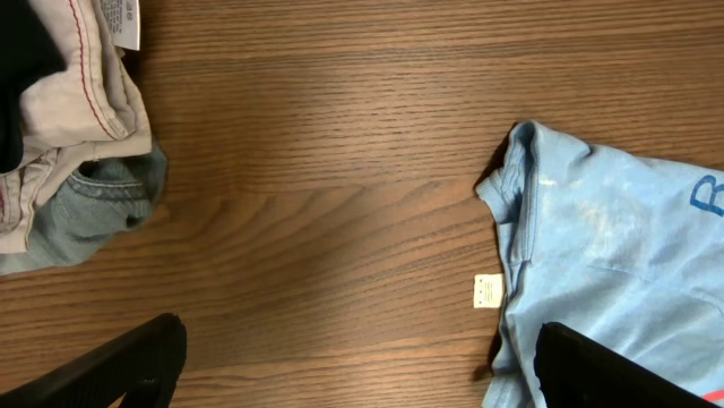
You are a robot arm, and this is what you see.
Prompt: State the distance between the gripper fingertips and the blue fabric near (609,220). Reply in plain English.
Response: Roughly 0.260m.

Prompt: The black garment near (31,58) is on the left or the right of the end effector? Reply in plain English.
Response: My answer: left.

Prompt: Given the gripper's current pointing direction, how far ahead of the fingertips is the black garment near (31,58)? Reply in plain English.
Response: About 0.084m along the axis.

Prompt: Would you say the end effector should go up or down, in its camera view, to point directly at the black garment near (31,58)? Reply in plain English.
Response: Up from the camera's view.

